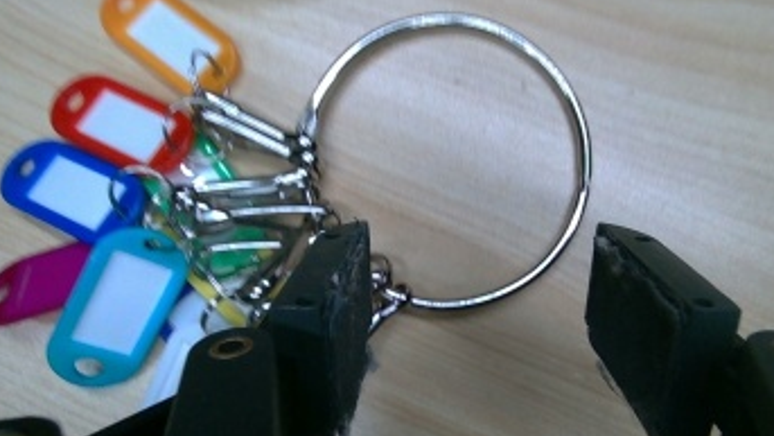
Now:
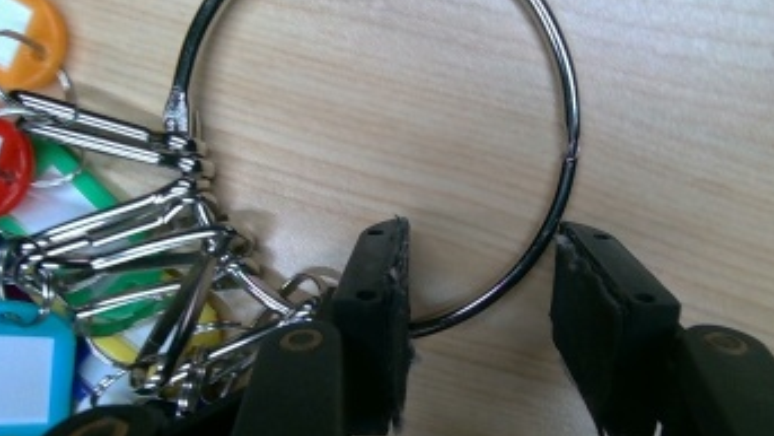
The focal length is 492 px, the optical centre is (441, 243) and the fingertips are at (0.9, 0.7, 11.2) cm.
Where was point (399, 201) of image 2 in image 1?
[453, 215]
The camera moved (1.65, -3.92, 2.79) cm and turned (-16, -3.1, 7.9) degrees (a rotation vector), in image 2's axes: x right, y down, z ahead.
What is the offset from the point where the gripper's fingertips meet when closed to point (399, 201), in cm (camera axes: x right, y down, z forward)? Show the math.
Same point in image 1: (453, 215)
Lens distortion: small
With the camera's turn undone = (453, 215) rotated by (16, 3.1, -7.9) degrees = (467, 68)
Parallax in y = 68 - 201 = -133 px
Pixels from centre = 68 - 243 = -175 px
Depth = (focal length * move down - pixels from centre * move ahead) / parallax = (492 * (-3.92) - (-175) * 2.79) / (-133) = (-1928.64 - (-488.25)) / (-133) = -1440.39 / (-133) = 10.8 cm
Right of the camera = (x - centre x) * depth / focal length = (399 - 441) * 10.8 / 492 = -0.9 cm
Down from the camera = (y - centre y) * depth / focal length = (201 - 243) * 10.8 / 492 = -0.9 cm
Offset = (right, down, depth) - fingertips = (-0.9, -0.9, 10.8) - (0.9, 0.7, 11.2) = (-1.8, -1.6, -0.4) cm
Between the fingers? maybe
